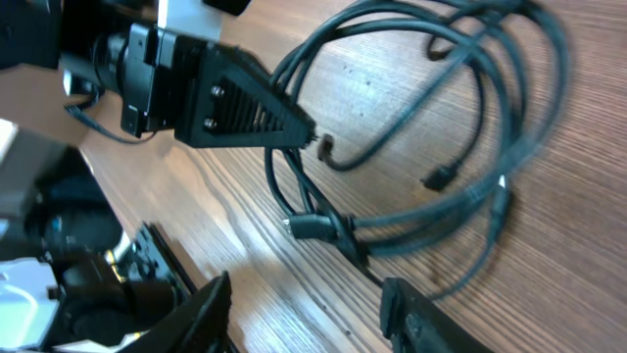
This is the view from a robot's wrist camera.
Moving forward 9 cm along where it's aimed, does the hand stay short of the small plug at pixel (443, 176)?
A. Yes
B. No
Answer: A.
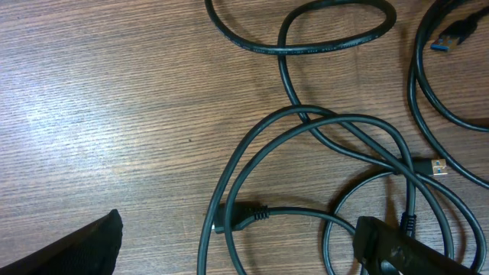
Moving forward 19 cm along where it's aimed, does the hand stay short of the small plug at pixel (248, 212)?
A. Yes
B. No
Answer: B.
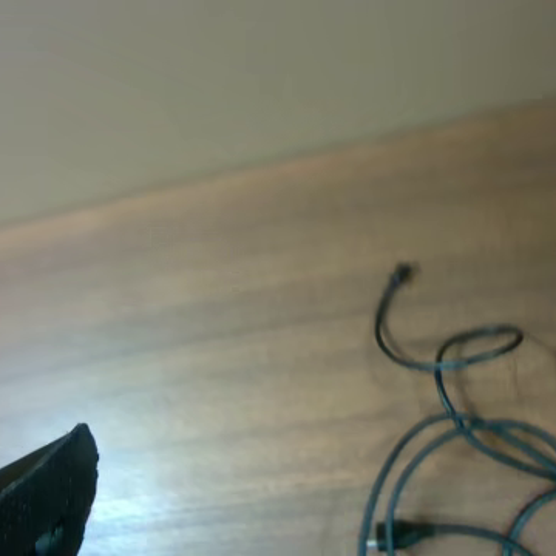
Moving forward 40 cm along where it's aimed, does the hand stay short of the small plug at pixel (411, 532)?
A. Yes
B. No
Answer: B.
